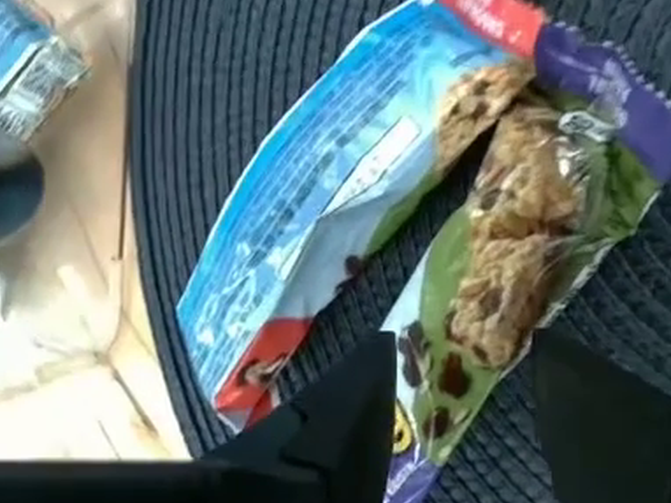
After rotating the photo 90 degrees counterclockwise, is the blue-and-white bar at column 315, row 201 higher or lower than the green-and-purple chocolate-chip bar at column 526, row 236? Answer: lower
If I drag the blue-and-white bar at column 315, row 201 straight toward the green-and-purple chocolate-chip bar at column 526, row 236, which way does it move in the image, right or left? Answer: right
